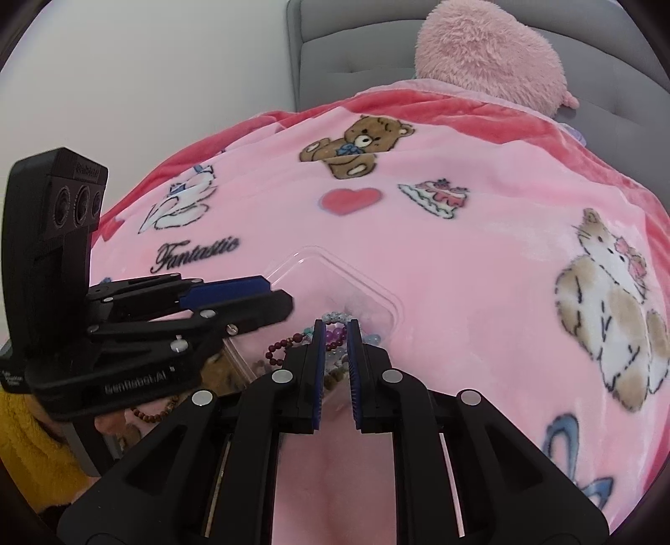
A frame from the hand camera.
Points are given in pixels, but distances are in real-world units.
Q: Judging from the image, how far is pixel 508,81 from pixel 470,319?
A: approx. 58.3 centimeters
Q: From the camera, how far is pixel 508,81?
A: approx. 37.3 centimeters
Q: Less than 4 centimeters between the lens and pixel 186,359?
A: no
